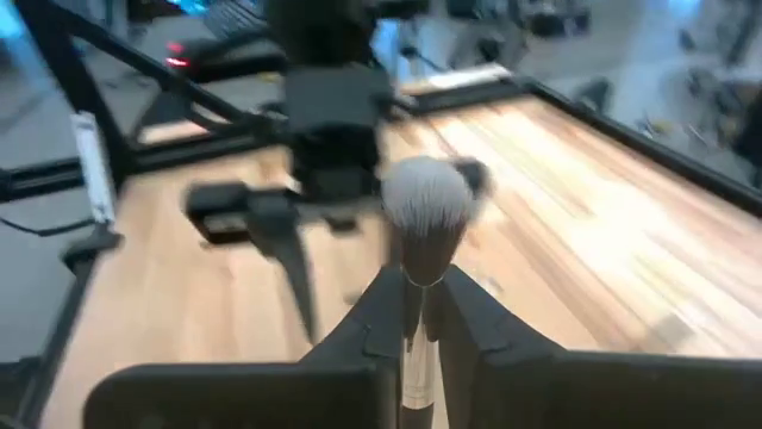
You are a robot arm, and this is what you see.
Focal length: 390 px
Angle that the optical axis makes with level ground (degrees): 39
